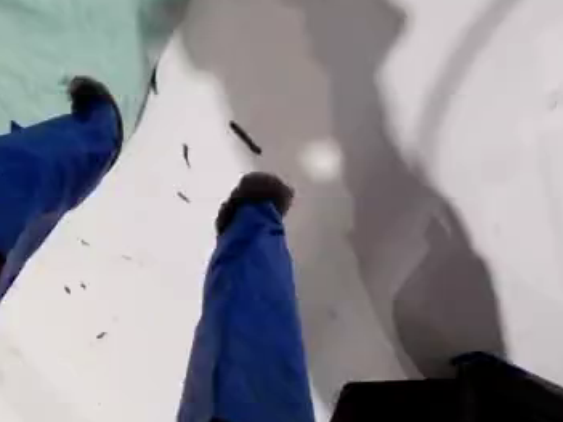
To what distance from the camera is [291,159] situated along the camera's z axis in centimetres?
24.7

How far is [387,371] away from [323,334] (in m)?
0.025

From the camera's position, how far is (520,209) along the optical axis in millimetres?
233

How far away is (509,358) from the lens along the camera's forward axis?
253 mm

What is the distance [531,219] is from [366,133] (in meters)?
0.053

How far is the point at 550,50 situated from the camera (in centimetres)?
21.5

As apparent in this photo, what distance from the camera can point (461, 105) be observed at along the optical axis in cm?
22.7

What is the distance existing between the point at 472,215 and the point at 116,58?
12.0cm

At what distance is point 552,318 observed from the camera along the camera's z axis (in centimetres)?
24.3

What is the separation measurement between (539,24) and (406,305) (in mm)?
93

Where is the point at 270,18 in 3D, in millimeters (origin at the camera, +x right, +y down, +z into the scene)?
(-3, -56, 232)

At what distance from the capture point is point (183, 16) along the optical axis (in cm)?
23.7

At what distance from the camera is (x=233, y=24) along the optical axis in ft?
0.773

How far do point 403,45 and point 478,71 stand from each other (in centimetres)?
2.1

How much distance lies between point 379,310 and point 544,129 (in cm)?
7.7

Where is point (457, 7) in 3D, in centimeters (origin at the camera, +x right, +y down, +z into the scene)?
(4.6, -5.4, 21.7)

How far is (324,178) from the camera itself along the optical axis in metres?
0.247

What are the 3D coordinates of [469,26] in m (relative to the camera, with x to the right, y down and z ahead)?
(0.049, -0.049, 0.218)
